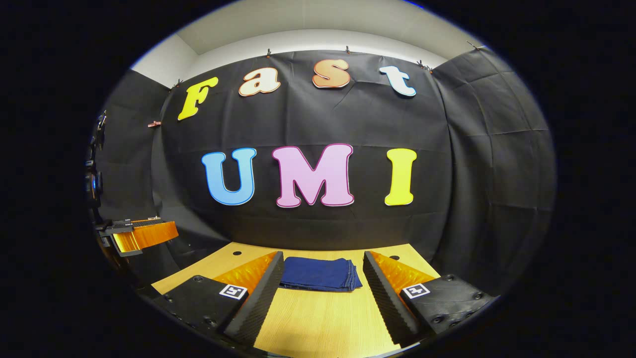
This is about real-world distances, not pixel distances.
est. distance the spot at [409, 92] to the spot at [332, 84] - 17.4 in.
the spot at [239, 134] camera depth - 27.7 in.
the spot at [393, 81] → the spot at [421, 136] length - 15.6 in.
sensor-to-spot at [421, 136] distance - 26.4 in.
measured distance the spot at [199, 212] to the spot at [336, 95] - 41.8 in.
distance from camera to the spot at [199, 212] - 29.7 in.
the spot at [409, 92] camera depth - 25.8 in.
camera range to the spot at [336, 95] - 26.4 in.
